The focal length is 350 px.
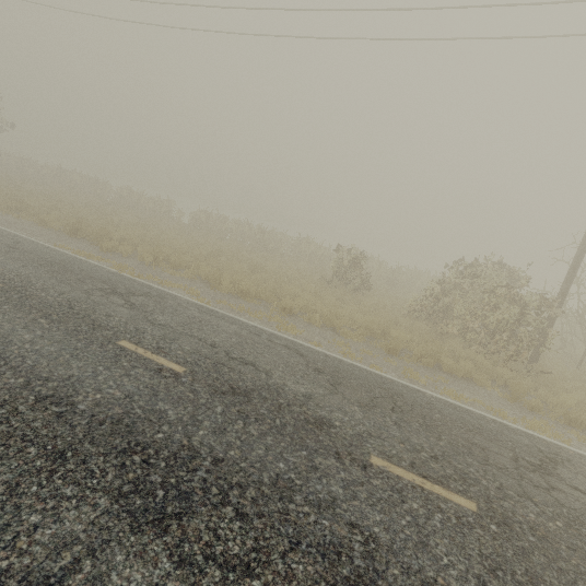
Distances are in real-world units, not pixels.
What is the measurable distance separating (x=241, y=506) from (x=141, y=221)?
2188cm

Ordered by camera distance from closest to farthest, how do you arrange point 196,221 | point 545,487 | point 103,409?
point 103,409 < point 545,487 < point 196,221

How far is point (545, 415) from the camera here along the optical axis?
29.1ft

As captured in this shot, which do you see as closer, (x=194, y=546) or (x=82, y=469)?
(x=194, y=546)

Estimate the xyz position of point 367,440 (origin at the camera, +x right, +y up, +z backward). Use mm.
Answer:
(1217, -2387, -5540)

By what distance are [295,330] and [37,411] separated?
6689 millimetres

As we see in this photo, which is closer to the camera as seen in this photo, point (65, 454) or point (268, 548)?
point (268, 548)

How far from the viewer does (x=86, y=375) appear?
548 cm

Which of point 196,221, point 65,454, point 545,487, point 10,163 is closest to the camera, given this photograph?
point 65,454

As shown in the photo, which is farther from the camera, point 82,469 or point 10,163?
point 10,163

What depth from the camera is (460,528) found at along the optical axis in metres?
4.20

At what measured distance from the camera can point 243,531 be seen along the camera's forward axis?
356cm

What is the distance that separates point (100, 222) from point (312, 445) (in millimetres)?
18037

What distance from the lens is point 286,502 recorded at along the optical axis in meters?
4.01

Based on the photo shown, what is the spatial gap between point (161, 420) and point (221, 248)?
1590 cm

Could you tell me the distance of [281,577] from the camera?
3.21m

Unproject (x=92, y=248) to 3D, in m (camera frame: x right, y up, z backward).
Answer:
(-7.79, 1.69, -13.93)

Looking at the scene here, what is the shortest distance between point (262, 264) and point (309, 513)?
1528 centimetres

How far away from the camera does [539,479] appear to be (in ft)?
18.5

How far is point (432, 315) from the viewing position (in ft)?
48.9

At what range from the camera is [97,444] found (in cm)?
425

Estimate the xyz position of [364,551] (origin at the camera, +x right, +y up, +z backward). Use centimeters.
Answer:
(77, -277, -363)

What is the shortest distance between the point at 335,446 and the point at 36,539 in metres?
3.58
